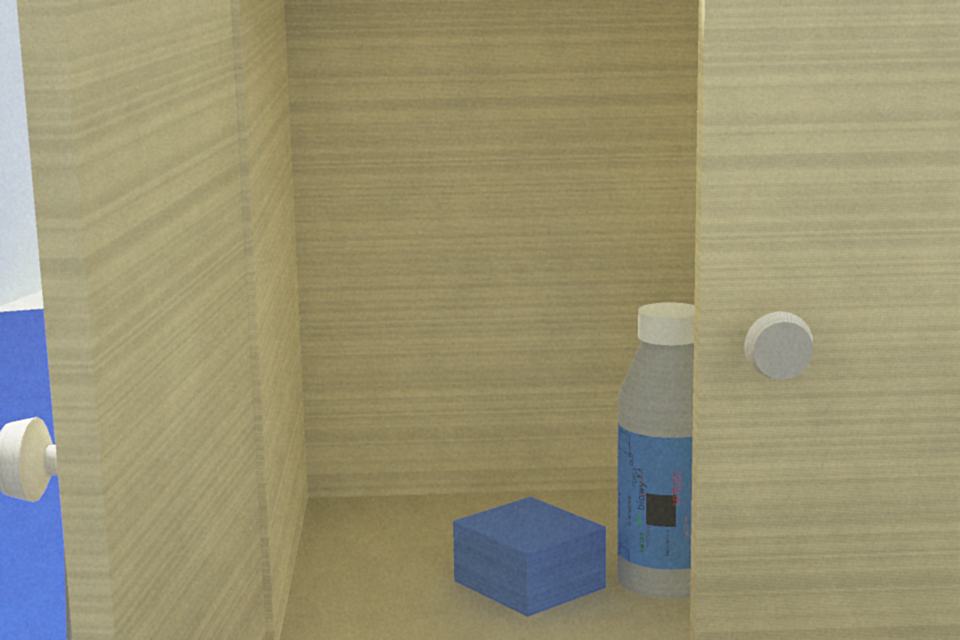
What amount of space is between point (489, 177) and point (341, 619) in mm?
254

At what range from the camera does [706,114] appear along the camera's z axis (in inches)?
25.82

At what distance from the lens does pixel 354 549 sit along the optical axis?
847mm

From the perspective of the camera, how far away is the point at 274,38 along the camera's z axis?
795mm

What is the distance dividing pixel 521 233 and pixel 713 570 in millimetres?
251

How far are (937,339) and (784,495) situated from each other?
0.300 ft

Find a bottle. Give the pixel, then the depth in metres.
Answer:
(657,455), 0.763 metres

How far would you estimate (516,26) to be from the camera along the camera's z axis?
860 mm

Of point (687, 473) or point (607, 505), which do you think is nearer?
point (687, 473)

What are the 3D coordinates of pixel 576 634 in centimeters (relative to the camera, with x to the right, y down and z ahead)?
(4.4, 14.3, 74.4)

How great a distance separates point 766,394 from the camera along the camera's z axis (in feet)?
2.251

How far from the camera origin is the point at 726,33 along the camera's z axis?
0.648 meters

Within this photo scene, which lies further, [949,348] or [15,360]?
[15,360]

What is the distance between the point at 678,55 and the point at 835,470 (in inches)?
10.61

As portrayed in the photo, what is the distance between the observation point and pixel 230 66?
2.143ft

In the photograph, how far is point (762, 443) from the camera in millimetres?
691

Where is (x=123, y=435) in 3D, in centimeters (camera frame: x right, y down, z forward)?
(-11.5, 3.7, 52.8)

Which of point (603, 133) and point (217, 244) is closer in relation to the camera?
point (217, 244)
